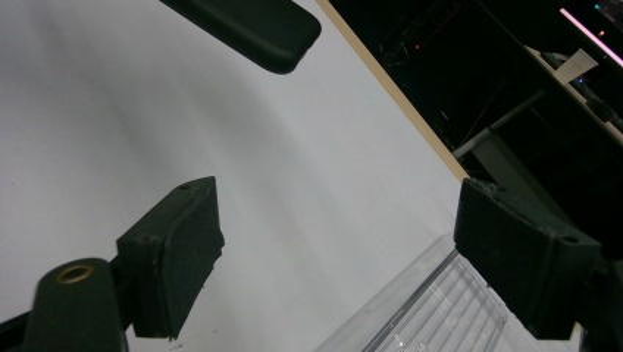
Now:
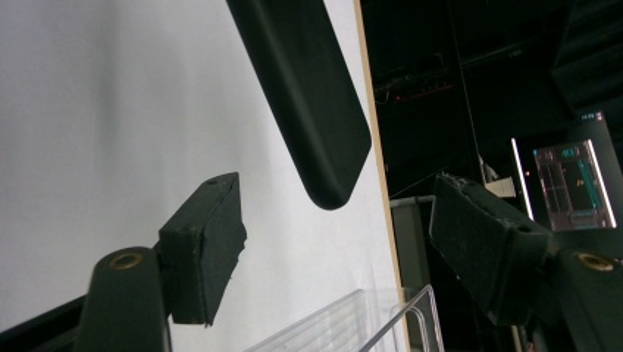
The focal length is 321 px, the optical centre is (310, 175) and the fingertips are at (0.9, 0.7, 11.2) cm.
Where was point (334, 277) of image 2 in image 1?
[406, 236]
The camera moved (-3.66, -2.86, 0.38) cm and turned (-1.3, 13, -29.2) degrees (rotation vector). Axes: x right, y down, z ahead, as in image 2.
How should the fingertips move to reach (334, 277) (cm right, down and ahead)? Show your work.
Match in image 1: (406, 236)
Lens distortion: small
Corrected for the turn = (406, 236) rotated by (1.3, -13, 29.2) degrees = (295, 247)
Disparity in x = 295 - 334 = -39 px
Pixels from centre = 295 - 310 = -15 px
Depth = (focal length * move right - pixels from centre * move ahead) / disparity = (321 * (-3.66) - (-15) * 0.38) / (-39) = (-1174.86 - (-5.7)) / (-39) = -1169.16 / (-39) = 30.0 cm
Right of the camera ≈ 2.2 cm
Down from the camera ≈ 9.7 cm
Offset = (right, down, depth) - fingertips = (2.2, 9.7, 30.0) - (0.9, 0.7, 11.2) = (1.3, 9.0, 18.8) cm
Is that point where the fingertips would close? no
